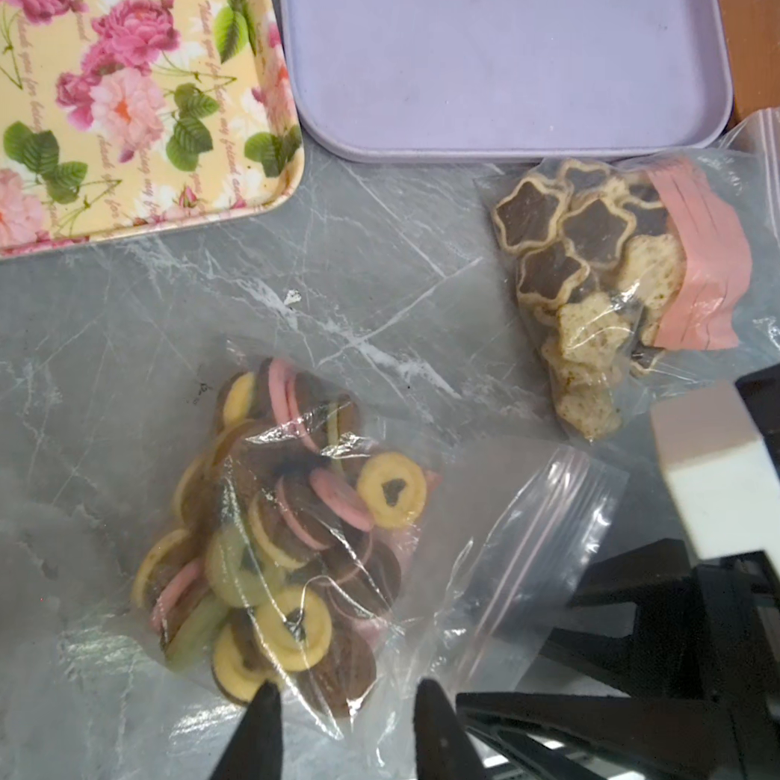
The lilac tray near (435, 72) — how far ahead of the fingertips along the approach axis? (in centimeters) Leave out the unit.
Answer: 22.0
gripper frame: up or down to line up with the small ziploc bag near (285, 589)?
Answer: down
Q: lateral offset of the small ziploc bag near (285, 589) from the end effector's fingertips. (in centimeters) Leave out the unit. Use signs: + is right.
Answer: -2.3
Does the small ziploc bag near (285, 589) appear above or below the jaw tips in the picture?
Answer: Above
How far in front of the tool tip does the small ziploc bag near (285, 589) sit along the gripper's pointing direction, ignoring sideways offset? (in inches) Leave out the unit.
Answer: 2.6
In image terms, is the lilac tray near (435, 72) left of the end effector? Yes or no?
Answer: No
